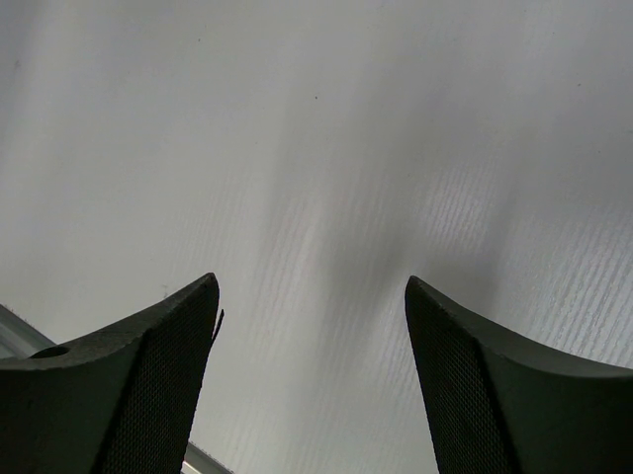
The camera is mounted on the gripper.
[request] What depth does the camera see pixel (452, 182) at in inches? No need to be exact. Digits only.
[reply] 7
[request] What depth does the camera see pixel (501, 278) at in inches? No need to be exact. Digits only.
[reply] 7
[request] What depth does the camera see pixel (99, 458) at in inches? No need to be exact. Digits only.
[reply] 3
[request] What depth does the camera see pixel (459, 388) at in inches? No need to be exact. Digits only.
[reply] 4
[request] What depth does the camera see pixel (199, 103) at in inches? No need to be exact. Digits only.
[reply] 10
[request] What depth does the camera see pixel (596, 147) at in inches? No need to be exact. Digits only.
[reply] 6
